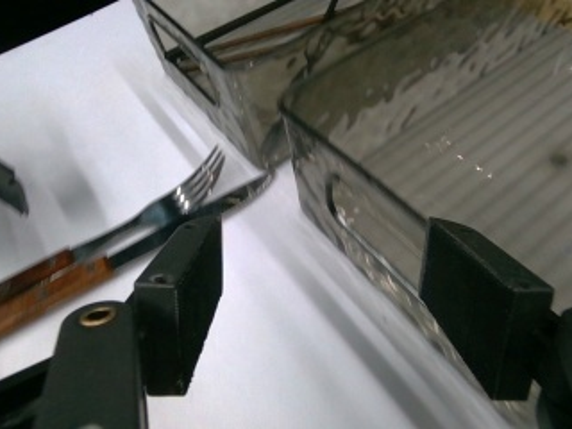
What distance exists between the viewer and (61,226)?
0.24m

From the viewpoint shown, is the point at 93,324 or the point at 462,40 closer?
the point at 93,324

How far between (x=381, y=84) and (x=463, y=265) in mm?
154

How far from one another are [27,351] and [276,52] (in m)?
0.20

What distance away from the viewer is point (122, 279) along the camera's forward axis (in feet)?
0.70

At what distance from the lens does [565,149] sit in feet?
0.72

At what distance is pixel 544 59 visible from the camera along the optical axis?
0.865 feet

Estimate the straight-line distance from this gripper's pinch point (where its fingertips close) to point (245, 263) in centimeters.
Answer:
10.1

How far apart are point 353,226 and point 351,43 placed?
10.1 cm

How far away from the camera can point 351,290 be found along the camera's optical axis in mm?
191

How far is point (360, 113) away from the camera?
0.21 metres

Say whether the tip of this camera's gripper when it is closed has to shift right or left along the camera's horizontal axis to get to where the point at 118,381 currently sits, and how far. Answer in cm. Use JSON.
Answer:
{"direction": "left", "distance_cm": 3.1}

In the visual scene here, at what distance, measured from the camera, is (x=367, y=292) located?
18.9 cm

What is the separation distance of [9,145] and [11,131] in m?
0.02

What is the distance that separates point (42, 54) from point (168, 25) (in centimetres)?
21.8

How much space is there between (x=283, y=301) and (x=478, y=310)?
12.3cm

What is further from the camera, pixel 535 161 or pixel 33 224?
pixel 33 224

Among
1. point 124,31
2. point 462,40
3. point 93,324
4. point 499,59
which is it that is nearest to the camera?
point 93,324

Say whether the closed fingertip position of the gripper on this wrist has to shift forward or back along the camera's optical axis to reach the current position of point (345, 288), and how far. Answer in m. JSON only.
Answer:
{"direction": "forward", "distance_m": 0.079}

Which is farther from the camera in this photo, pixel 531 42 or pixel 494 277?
pixel 531 42

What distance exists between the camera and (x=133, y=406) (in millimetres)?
48

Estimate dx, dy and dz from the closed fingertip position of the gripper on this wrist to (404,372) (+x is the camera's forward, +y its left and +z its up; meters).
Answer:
(0.055, -0.043, -0.060)

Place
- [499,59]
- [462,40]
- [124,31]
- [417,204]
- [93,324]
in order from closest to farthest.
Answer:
[93,324] < [417,204] < [462,40] < [499,59] < [124,31]

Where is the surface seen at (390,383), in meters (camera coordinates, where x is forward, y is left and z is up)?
(0.166, -0.045, -0.072)

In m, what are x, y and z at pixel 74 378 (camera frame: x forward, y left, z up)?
(0.053, 0.029, -0.022)

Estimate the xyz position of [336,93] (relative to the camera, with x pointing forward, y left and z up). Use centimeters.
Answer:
(19.5, -2.5, 6.0)

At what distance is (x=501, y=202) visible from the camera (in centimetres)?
20.7
